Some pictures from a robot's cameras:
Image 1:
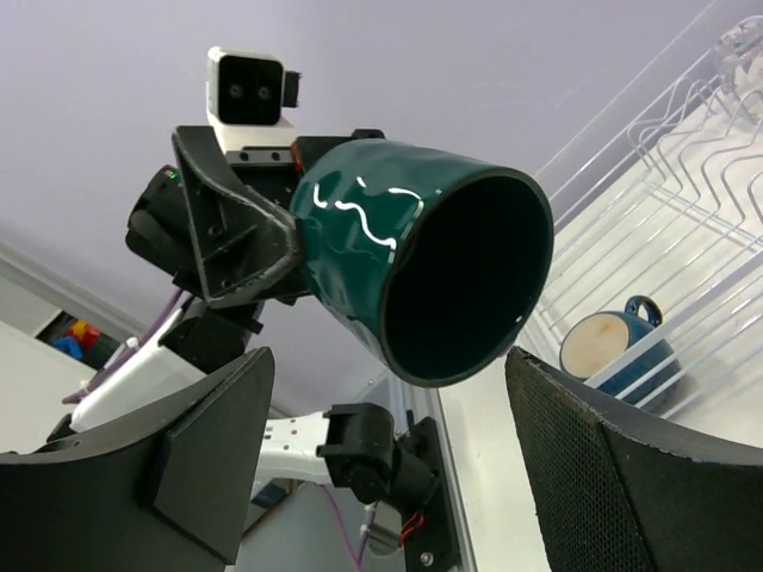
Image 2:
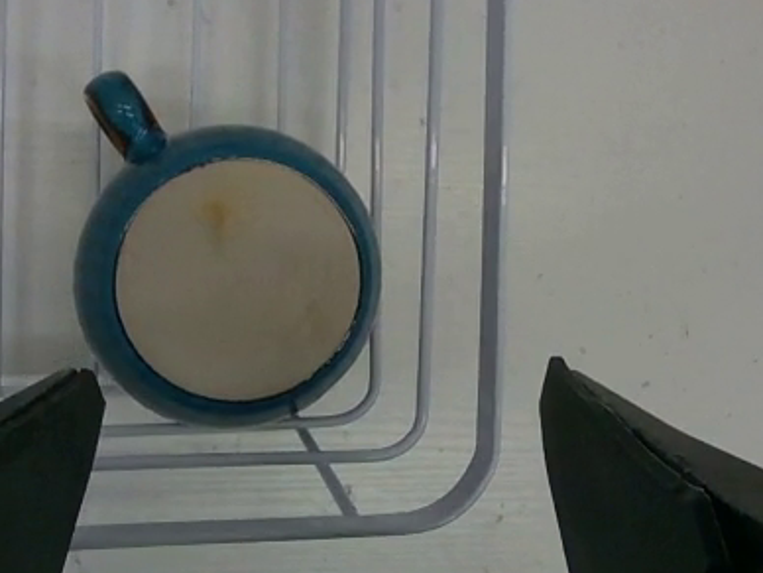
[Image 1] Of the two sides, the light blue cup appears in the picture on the right.
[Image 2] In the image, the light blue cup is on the left.
